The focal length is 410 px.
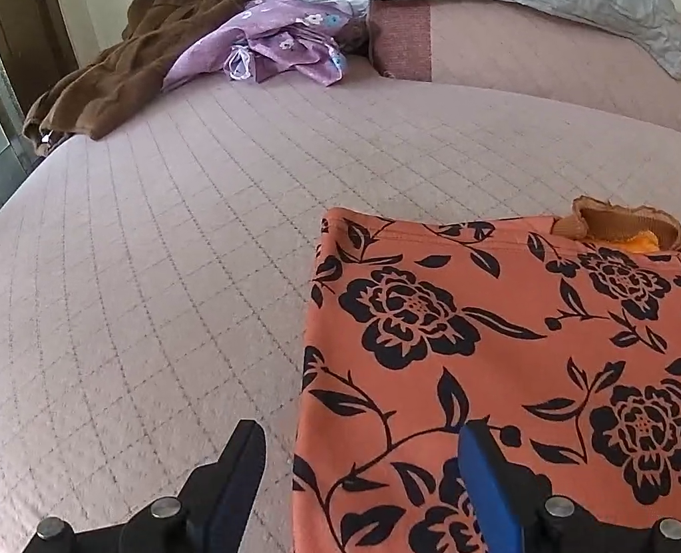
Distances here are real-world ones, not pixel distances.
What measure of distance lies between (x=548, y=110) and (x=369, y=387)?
21.07 inches

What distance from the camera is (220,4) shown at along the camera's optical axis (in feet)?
2.08

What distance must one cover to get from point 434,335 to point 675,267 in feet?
0.79

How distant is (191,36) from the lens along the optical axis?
592mm

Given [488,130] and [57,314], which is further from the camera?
[488,130]

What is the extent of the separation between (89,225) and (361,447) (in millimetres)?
380

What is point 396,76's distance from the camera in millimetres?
627

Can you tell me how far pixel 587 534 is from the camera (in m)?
0.06

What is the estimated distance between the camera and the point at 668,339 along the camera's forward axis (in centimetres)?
21.1

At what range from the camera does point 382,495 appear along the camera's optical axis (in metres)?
0.16

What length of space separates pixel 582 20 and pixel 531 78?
141mm

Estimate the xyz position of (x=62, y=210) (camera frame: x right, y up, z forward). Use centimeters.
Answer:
(-34.4, 9.1, 41.9)

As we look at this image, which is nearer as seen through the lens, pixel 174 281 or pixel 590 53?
pixel 174 281

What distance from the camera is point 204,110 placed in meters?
0.54

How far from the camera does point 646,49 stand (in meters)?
0.46

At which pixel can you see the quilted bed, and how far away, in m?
[127, 264], 0.332 m

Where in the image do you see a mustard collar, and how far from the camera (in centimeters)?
(619, 228), 30.5 centimeters

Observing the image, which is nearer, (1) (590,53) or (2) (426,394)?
(2) (426,394)

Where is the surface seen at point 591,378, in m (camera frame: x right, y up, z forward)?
(0.143, -0.055, 0.196)
